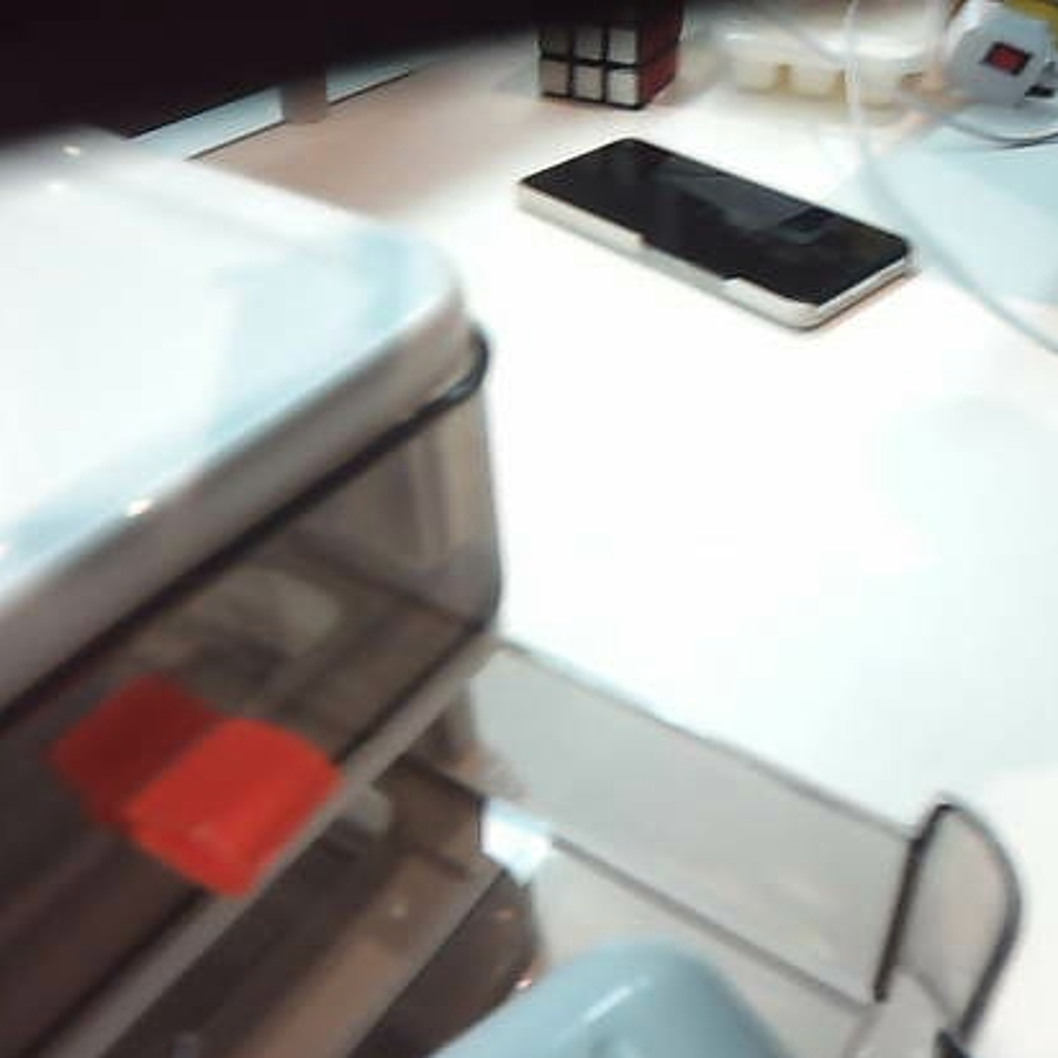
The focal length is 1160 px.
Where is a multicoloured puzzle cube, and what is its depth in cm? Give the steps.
Location: (612, 57)
Edge pixels: (540, 53), (676, 53)
Apparent size = 676 - 540 = 136 px
Actual size ~ 6.9 cm
Depth = focal length * actual size / apparent size = 1160 * 6.9 / 136 = 58.9 cm
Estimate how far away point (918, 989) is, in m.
0.244
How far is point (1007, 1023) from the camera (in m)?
0.240
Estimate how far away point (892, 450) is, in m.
0.386
